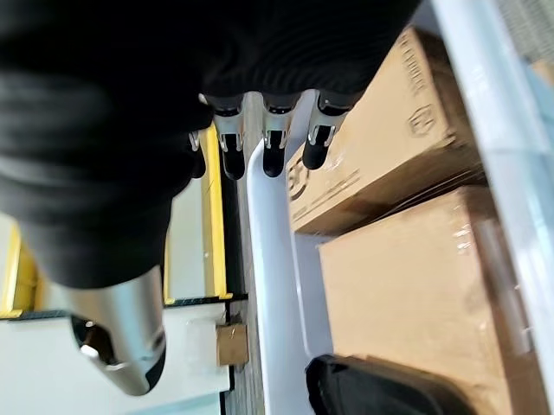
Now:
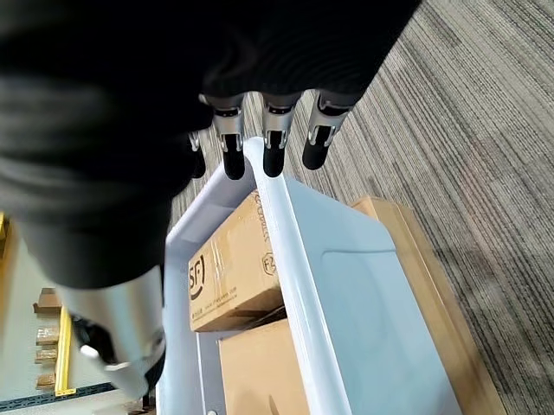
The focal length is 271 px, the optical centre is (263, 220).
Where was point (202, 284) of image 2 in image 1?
[306, 181]
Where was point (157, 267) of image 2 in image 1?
on the gripper
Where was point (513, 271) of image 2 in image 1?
out of view
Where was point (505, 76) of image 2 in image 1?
out of view
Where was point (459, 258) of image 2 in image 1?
out of view
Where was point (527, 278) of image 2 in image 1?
out of view
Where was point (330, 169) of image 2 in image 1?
hidden
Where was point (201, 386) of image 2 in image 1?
[299, 288]
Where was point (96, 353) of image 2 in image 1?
on the gripper
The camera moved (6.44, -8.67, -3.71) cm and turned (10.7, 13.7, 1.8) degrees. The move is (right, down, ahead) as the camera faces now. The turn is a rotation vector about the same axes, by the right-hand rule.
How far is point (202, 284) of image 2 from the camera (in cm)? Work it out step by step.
In image 1: (306, 181)
Lens distortion: small
Without the rotation = (306, 181) rotated by (-10.7, -13.7, -1.8) degrees = (240, 232)
Disparity in y = 232 - 284 = -52 px
Pixels from centre = 232 - 220 = 12 px
Depth = (focal length * move down - pixels from centre * move ahead) / disparity = (271 * (-8.67) - 12 * (-3.71)) / (-52) = (-2349.57 - (-44.52)) / (-52) = -2305.05 / (-52) = 44.3 cm
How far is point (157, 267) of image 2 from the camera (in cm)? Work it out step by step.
In image 1: it moves with the camera, so can't triangulate
Depth ~ 6.7 cm
